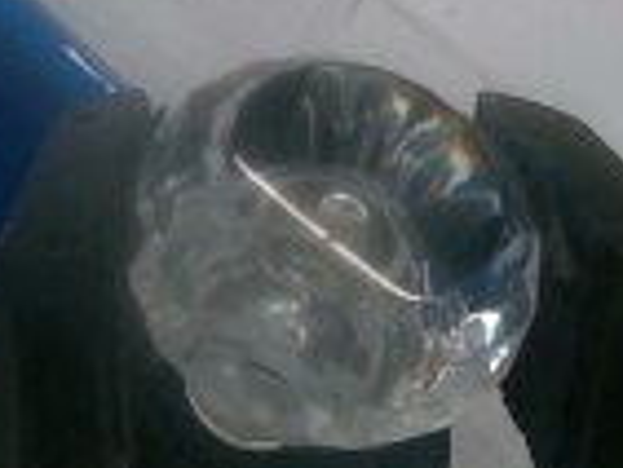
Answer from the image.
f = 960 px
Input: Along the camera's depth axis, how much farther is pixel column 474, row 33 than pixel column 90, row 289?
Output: 16.1 centimeters
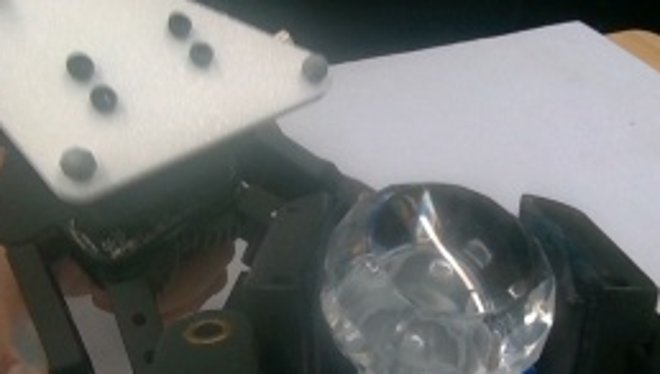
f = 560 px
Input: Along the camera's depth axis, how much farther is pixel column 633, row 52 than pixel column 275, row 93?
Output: 42.1 centimeters
